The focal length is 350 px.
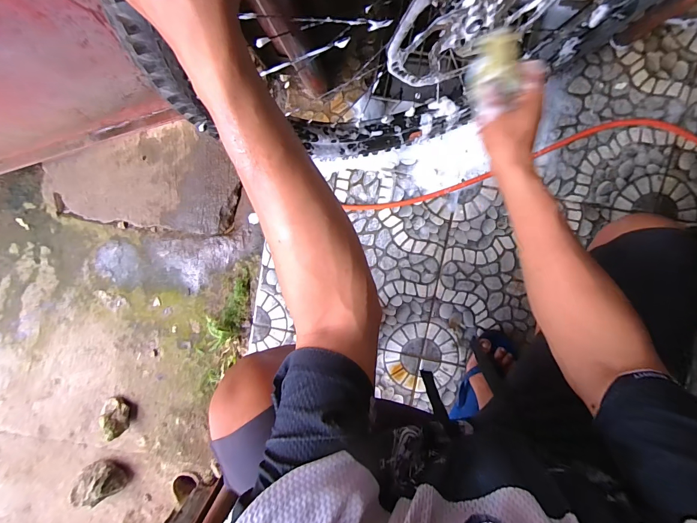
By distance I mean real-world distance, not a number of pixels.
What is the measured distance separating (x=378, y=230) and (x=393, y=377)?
34.0 cm

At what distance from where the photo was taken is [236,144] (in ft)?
0.775

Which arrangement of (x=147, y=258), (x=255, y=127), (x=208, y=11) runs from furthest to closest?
(x=147, y=258) → (x=255, y=127) → (x=208, y=11)

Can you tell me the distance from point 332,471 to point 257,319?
0.588m

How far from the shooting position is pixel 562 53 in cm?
56.9

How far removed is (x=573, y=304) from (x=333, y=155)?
45.3 cm

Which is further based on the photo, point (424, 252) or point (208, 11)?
point (424, 252)

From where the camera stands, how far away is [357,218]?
76.1 cm

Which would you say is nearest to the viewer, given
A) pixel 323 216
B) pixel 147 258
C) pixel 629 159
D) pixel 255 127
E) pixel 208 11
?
pixel 208 11

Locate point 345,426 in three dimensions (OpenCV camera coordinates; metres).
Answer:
(-0.003, 0.127, 0.264)

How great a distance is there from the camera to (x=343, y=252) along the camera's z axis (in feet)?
0.935

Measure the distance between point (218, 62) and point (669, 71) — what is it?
89.0 cm

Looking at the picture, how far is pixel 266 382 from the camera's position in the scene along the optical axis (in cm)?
32.4

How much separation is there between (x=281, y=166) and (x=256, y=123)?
32 millimetres

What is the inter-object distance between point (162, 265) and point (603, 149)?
39.66 inches

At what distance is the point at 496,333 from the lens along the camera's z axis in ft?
2.512

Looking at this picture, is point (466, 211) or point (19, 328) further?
point (19, 328)

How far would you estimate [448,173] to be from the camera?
0.739 metres

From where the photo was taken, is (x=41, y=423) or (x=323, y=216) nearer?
(x=323, y=216)

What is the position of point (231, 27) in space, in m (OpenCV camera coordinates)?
(-0.069, -0.138, 0.205)

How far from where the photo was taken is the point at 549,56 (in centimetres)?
57.4

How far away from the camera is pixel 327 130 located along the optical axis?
0.598 m

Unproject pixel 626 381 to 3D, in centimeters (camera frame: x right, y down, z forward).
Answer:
(24.2, 10.4, 30.2)
